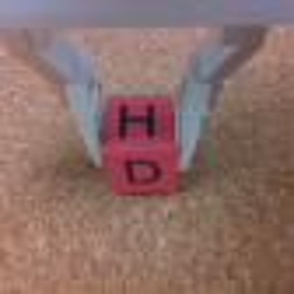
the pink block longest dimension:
0.05 meters
